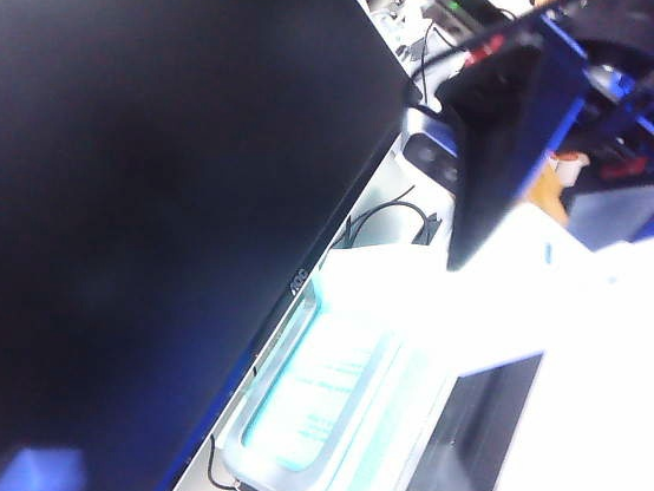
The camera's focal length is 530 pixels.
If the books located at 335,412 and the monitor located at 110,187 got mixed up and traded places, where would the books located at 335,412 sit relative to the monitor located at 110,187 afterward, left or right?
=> left
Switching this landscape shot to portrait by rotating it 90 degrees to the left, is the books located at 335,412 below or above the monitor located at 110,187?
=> above
